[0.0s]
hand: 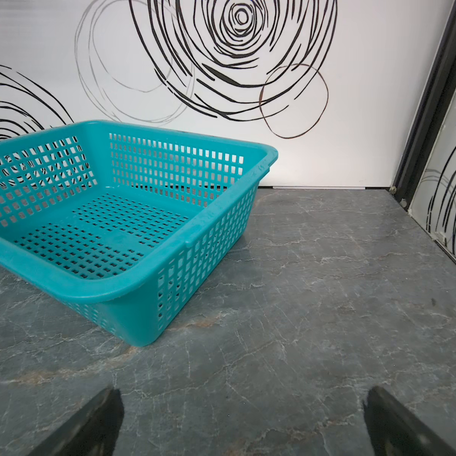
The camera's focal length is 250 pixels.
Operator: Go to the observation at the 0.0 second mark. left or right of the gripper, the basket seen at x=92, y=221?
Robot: left
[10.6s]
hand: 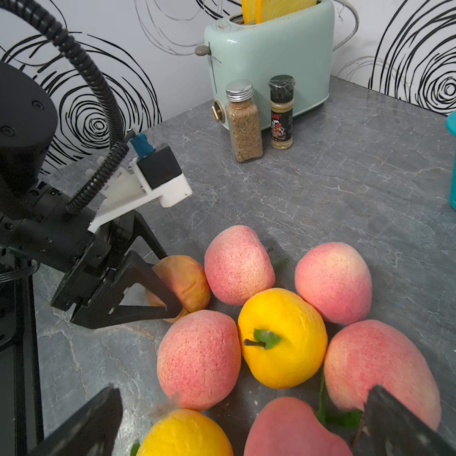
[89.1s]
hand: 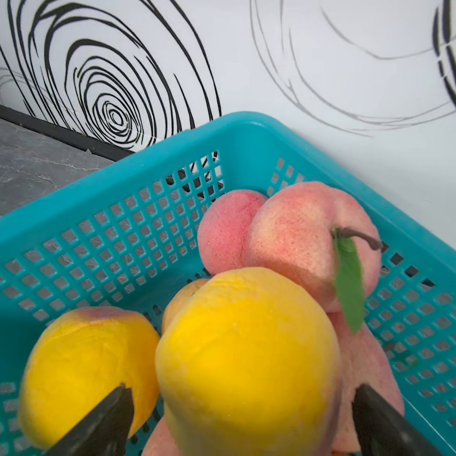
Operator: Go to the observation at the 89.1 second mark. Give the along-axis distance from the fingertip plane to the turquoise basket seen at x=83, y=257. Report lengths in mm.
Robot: approx. 82 mm
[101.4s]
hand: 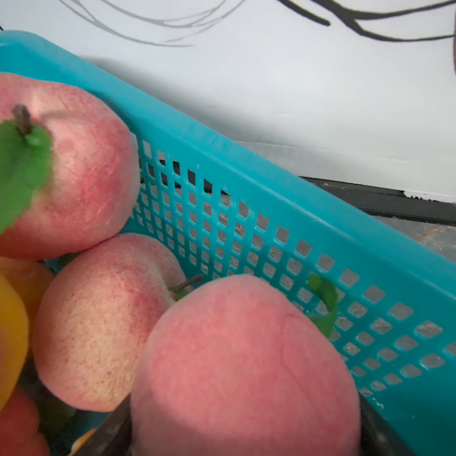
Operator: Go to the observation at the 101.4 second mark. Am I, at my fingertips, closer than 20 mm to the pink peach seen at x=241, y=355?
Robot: no
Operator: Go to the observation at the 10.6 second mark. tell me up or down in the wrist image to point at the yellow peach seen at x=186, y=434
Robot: down
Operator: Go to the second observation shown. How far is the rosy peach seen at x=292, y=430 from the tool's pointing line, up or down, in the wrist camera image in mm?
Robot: 98 mm down
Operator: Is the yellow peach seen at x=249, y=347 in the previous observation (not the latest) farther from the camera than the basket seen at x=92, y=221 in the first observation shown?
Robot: no
